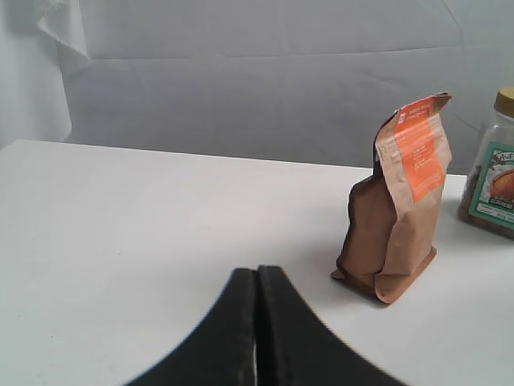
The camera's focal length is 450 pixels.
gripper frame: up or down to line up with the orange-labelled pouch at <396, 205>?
down

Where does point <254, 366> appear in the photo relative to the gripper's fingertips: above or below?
below

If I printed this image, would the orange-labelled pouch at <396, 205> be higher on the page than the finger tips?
yes

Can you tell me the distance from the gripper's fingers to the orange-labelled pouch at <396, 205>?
roughly 26.6 centimeters

